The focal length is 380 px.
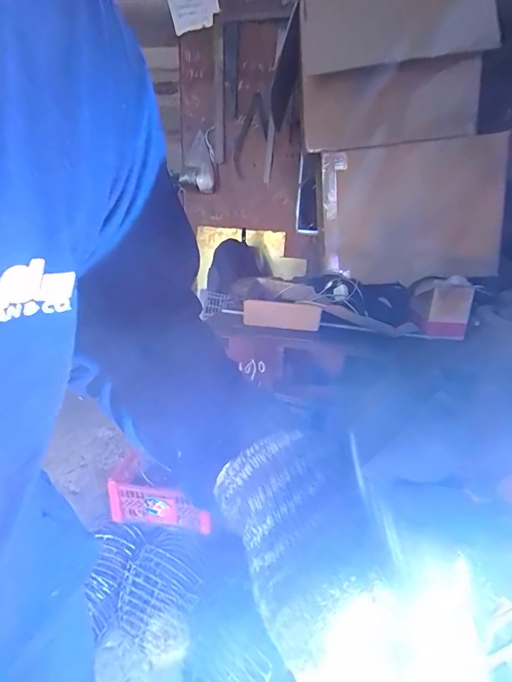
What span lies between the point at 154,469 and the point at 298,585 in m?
1.11

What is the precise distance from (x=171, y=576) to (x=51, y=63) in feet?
3.69

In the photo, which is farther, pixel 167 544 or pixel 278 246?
pixel 278 246

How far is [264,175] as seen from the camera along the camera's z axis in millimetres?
1895

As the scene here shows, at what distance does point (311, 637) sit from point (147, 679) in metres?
1.10

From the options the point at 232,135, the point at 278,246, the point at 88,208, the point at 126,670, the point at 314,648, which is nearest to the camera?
the point at 314,648

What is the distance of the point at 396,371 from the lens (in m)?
1.13

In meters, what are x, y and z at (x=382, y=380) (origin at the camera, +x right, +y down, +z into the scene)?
(0.377, 0.119, 1.148)

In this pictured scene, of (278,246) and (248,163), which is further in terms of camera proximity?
(278,246)

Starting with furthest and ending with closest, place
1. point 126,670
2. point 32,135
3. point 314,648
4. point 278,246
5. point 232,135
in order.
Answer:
1. point 278,246
2. point 232,135
3. point 126,670
4. point 32,135
5. point 314,648

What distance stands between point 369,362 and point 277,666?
2.550 ft

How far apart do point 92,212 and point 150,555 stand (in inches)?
42.24

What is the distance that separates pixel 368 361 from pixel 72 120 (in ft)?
3.22

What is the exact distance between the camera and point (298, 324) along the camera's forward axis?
3.337 ft

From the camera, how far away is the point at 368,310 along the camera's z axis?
1.08 metres

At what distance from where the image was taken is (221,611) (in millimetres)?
968

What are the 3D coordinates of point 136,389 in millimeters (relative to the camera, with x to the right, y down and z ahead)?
(-424, 173, 1370)

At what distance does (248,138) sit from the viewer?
1757mm

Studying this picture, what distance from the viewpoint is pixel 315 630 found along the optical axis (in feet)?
0.48

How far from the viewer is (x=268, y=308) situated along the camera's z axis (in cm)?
102.7

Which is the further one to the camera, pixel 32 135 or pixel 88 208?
pixel 88 208

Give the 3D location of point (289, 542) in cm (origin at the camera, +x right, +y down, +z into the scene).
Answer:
(1.4, 8.7, 16.6)

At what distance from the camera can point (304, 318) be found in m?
1.02
